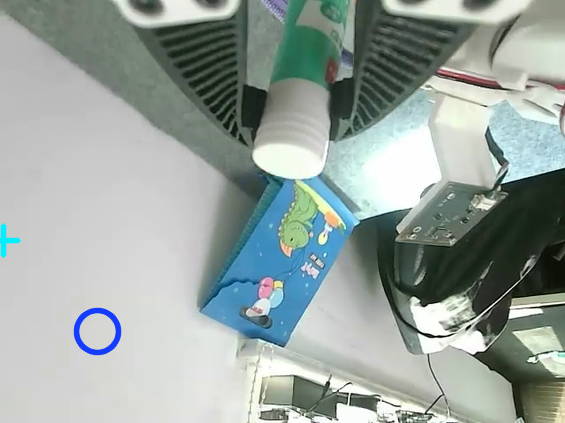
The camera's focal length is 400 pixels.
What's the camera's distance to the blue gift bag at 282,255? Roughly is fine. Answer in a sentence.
Relative to the camera, the blue gift bag at 282,255 sits at a depth of 60 cm.
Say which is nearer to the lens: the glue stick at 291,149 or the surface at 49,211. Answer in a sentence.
Looking at the glue stick at 291,149 and the surface at 49,211, the camera sits closer to the glue stick at 291,149.
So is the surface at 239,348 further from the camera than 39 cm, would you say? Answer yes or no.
yes
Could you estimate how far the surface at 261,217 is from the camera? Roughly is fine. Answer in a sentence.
The z-distance from the camera to the surface at 261,217 is 58 cm.
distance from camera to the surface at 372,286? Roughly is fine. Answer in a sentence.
From the viewpoint of this photo, the surface at 372,286 is 92 cm away.
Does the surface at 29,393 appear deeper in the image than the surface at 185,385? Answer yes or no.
no
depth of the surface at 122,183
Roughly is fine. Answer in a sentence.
The camera sees the surface at 122,183 at a depth of 50 cm.
